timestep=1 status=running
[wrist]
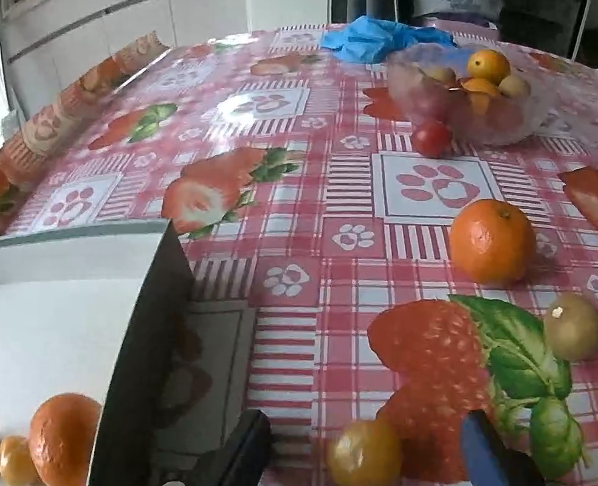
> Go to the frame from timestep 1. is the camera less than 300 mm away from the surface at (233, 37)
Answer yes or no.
No.
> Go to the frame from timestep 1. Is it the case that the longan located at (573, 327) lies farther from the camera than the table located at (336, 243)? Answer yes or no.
No.
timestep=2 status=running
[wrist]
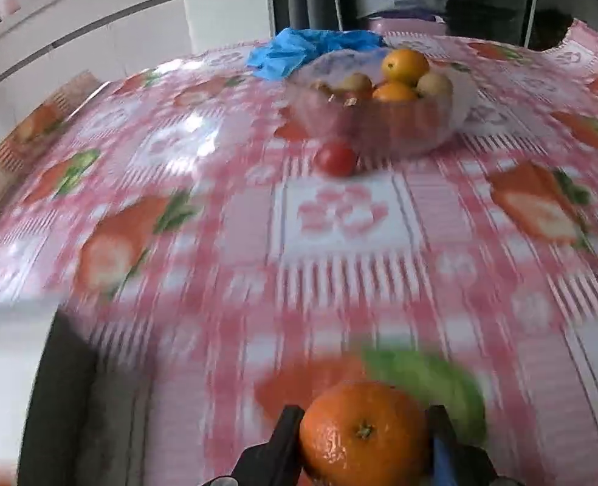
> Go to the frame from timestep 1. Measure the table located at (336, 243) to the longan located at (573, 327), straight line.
112 mm.
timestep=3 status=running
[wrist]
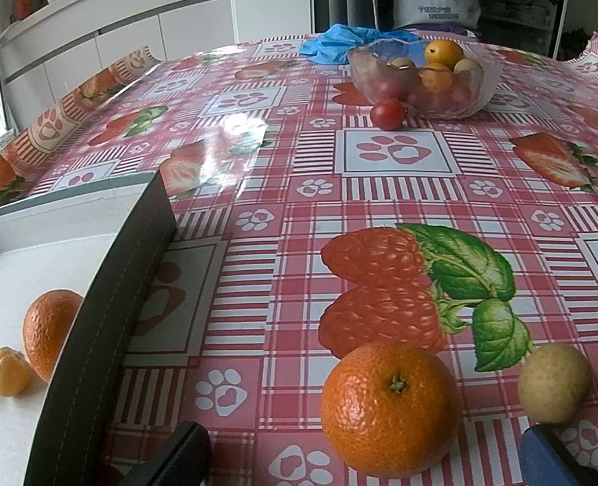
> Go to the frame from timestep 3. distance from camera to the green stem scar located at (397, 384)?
83 mm.
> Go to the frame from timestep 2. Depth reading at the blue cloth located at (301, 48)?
385 mm.
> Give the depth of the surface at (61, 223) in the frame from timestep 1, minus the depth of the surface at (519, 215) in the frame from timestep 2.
44 mm.
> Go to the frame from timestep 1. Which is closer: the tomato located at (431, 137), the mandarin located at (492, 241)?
The mandarin.
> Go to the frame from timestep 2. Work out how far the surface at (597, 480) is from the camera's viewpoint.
82 mm.
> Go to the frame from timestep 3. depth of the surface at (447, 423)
80 mm.
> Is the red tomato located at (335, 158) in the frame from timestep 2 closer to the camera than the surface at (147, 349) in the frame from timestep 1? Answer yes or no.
No.
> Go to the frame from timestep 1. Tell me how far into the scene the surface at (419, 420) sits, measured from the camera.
113 mm.
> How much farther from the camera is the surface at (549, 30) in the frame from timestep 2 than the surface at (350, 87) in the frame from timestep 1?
1073 mm.
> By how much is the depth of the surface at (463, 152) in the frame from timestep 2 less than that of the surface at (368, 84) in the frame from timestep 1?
92 mm.
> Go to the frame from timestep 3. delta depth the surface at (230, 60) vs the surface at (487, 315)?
382 mm.
